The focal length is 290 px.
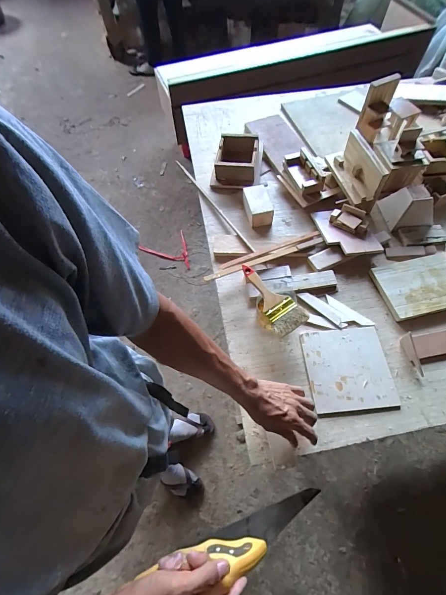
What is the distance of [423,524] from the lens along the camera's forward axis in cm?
113.2

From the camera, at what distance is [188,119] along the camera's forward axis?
3.610 feet

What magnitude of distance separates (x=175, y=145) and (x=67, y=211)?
7.300 feet

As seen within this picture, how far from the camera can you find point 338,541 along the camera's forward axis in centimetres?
113.3

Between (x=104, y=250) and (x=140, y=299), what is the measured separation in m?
0.085

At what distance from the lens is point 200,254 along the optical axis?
178.0cm

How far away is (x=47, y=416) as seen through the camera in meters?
0.210

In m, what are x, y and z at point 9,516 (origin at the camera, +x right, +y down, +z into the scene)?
(-0.150, 0.154, 0.211)

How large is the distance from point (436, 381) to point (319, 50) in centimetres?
227.6

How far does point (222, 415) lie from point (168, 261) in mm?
923

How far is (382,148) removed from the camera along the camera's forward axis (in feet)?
2.813

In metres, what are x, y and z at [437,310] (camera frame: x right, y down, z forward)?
(0.509, 0.030, 0.678)

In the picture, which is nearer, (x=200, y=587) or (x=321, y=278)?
(x=200, y=587)

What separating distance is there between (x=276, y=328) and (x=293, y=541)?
1.041 meters

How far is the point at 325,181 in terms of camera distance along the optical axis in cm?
86.1

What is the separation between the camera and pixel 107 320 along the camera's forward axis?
326mm

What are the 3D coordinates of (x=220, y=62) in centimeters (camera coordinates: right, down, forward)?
(-1.7, -148.6, 185.2)

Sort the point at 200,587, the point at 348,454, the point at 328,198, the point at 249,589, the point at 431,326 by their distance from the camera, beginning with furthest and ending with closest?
the point at 348,454, the point at 249,589, the point at 328,198, the point at 431,326, the point at 200,587

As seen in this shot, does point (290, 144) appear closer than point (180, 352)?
No

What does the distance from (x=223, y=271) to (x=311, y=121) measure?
2.517ft

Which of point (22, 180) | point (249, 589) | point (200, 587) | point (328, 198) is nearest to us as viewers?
point (22, 180)

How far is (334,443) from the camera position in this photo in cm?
56.0
